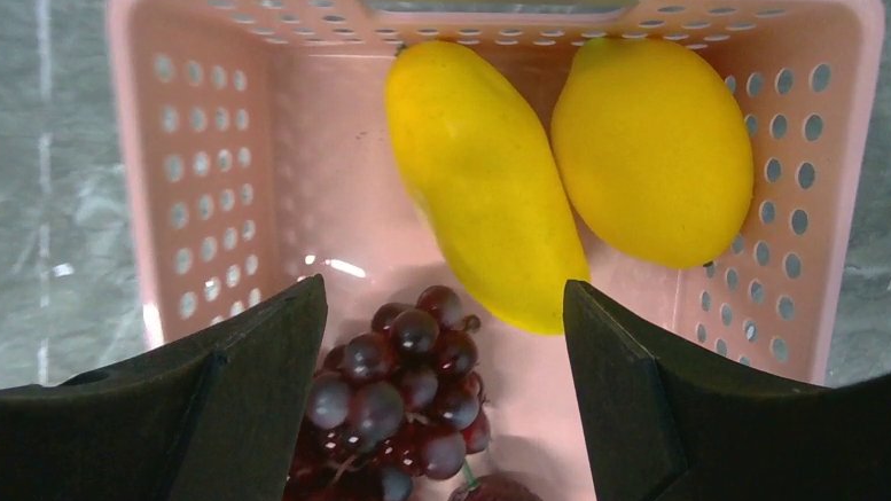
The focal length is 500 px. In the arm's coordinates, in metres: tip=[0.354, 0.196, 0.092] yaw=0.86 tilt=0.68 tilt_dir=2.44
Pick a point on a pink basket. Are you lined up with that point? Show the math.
Pink basket: pixel (253, 46)
Where the gripper would land, going straight down: (449, 261)
Offset right in the image: about -0.076 m
Offset up in the image: about 0.079 m
Image right, in the arm's axes = (cos(yaw), sin(yaw)) = (cos(0.86), sin(0.86)) = (0.652, 0.758)
Image up, in the arm's axes = (-sin(yaw), cos(yaw)) = (-0.758, 0.652)
Move = offset right * image right + offset up * image up = -0.076 * (0.652, 0.758) + 0.079 * (-0.758, 0.652) = (-0.109, -0.006) m
Target = tip + move = (0.354, 0.196) + (-0.109, -0.006) = (0.245, 0.190) m
Length of the move = sqrt((-0.109)^2 + (-0.006)^2) = 0.109 m
Lined up (within 0.02 m)? 0.109 >= 0.02, so no
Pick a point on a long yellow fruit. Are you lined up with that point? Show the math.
Long yellow fruit: pixel (470, 143)
Where the gripper would land, going straight down: (449, 261)
Offset right in the image: about 0.007 m
Offset up in the image: about 0.042 m
Image right, in the arm's axes = (cos(yaw), sin(yaw)) = (cos(0.86), sin(0.86)) = (0.652, 0.758)
Image up, in the arm's axes = (-sin(yaw), cos(yaw)) = (-0.758, 0.652)
Move = offset right * image right + offset up * image up = 0.007 * (0.652, 0.758) + 0.042 * (-0.758, 0.652) = (-0.027, 0.033) m
Target = tip + move = (0.354, 0.196) + (-0.027, 0.033) = (0.327, 0.229) m
Length of the move = sqrt((-0.027)^2 + 0.033^2) = 0.043 m
Lined up (within 0.02 m)? 0.043 >= 0.02, so no
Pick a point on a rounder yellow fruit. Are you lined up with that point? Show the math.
Rounder yellow fruit: pixel (649, 137)
Where the gripper would land, going straight down: (449, 261)
Offset right in the image: about 0.066 m
Offset up in the image: about 0.044 m
Image right, in the arm's axes = (cos(yaw), sin(yaw)) = (cos(0.86), sin(0.86)) = (0.652, 0.758)
Image up, in the arm's axes = (-sin(yaw), cos(yaw)) = (-0.758, 0.652)
Move = offset right * image right + offset up * image up = 0.066 * (0.652, 0.758) + 0.044 * (-0.758, 0.652) = (0.010, 0.079) m
Target = tip + move = (0.354, 0.196) + (0.010, 0.079) = (0.364, 0.275) m
Length of the move = sqrt(0.010^2 + 0.079^2) = 0.080 m
Lined up (within 0.02 m)? 0.080 >= 0.02, so no
